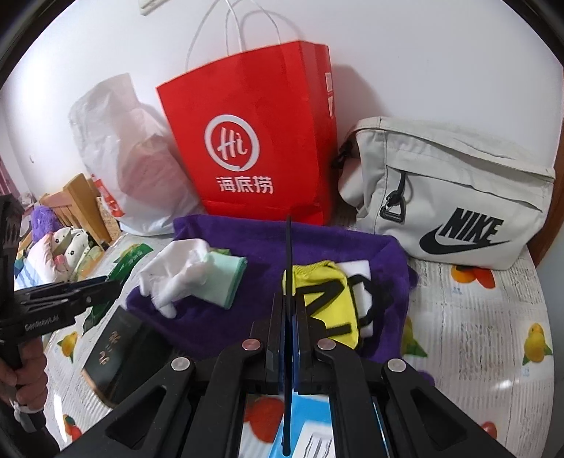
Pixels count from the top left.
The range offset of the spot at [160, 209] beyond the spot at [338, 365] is 30.5 centimeters.
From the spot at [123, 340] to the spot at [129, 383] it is 5.2 centimeters.
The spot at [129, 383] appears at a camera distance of 16.3 centimeters.
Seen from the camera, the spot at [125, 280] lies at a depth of 18.1 centimeters.
